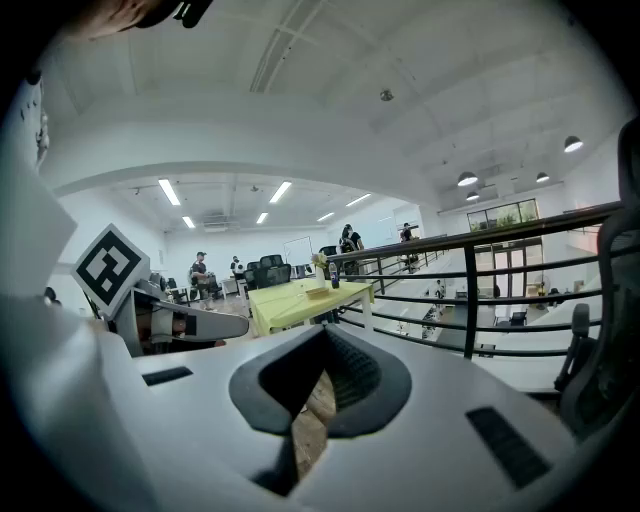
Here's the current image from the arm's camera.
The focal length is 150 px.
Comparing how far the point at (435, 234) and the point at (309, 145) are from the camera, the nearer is the point at (309, 145).
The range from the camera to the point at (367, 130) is 2.54m.
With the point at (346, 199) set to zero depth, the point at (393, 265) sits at -2.93m.
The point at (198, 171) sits 1.28m from the camera.
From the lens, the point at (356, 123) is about 2.38m away.
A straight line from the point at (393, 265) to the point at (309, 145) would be 2.65m long.
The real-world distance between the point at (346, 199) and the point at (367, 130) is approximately 3.36m.
